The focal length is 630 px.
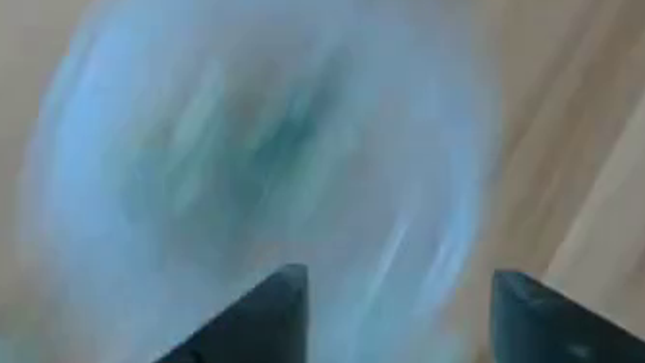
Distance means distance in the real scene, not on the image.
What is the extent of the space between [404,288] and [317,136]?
0.229 feet

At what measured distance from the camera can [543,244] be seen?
0.272 metres

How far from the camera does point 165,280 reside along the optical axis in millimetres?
217

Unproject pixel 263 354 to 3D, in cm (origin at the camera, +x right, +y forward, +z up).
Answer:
(-0.7, 7.4, -2.0)

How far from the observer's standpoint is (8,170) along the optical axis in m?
0.201

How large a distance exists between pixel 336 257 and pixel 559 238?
10.7 cm

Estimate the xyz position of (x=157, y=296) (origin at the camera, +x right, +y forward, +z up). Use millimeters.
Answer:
(-56, 216, -39)

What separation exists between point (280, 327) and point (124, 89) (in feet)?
0.502

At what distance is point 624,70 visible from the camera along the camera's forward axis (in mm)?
289

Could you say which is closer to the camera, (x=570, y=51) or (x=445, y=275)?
(x=445, y=275)

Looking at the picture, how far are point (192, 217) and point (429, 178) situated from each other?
0.313 feet

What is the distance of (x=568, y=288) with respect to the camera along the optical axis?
0.276 meters

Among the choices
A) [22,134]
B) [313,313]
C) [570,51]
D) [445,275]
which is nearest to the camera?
[22,134]

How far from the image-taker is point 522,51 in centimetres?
26.9

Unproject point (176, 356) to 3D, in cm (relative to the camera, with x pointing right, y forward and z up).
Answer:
(-1.7, 7.2, -2.0)

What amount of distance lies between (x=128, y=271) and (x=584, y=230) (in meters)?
0.197

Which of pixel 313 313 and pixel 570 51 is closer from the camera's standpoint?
pixel 313 313

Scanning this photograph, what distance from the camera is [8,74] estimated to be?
202mm

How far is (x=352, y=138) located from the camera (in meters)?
0.242

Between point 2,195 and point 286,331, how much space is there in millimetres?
151

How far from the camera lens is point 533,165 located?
0.270 metres

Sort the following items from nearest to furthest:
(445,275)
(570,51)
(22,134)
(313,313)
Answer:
(22,134), (313,313), (445,275), (570,51)

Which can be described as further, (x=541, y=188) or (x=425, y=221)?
(x=541, y=188)
